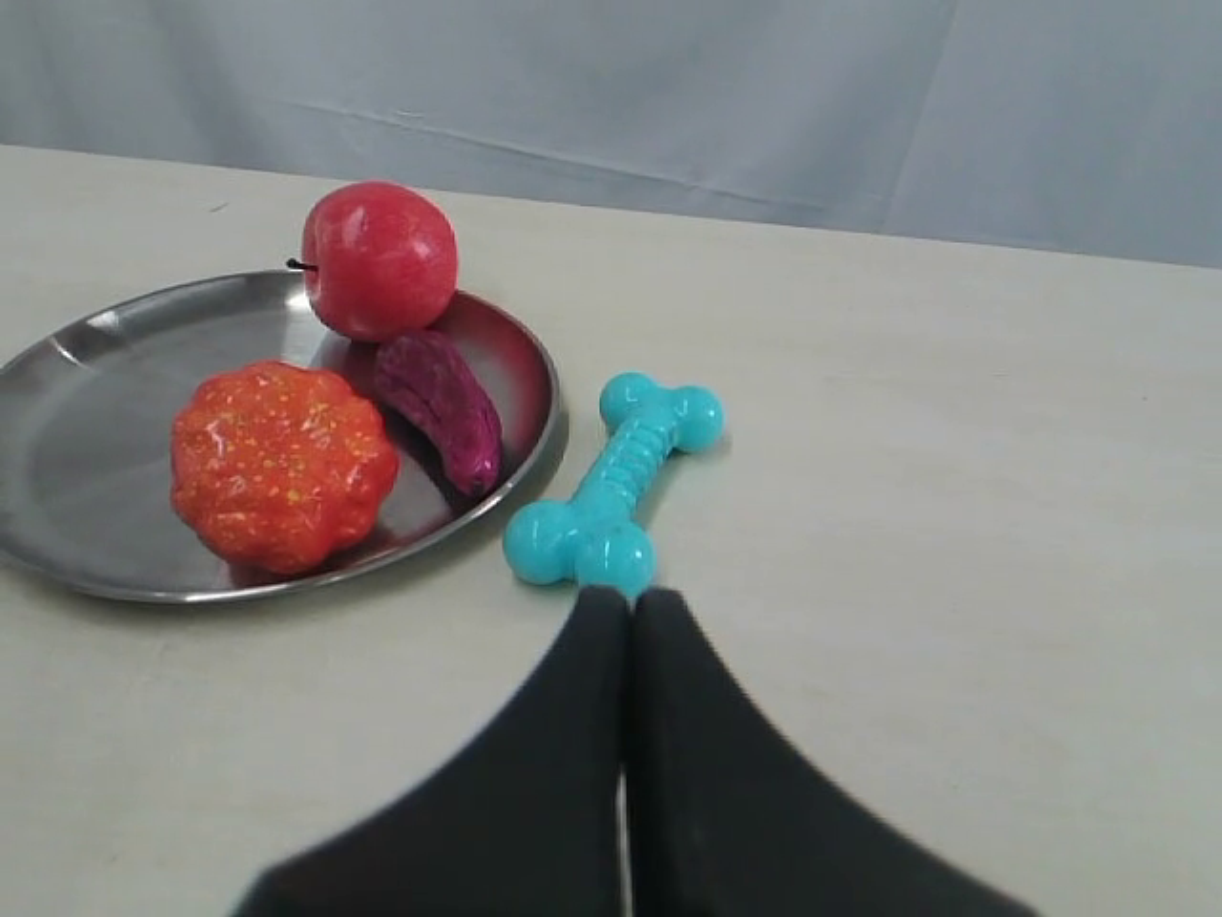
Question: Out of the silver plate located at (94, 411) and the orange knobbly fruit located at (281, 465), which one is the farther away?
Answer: It would be the silver plate.

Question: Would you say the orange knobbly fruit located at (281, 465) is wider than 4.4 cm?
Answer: Yep.

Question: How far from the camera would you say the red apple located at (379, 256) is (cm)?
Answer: The red apple located at (379, 256) sits about 46.1 cm away.

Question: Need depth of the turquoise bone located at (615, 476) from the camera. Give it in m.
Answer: It's about 0.383 m away.

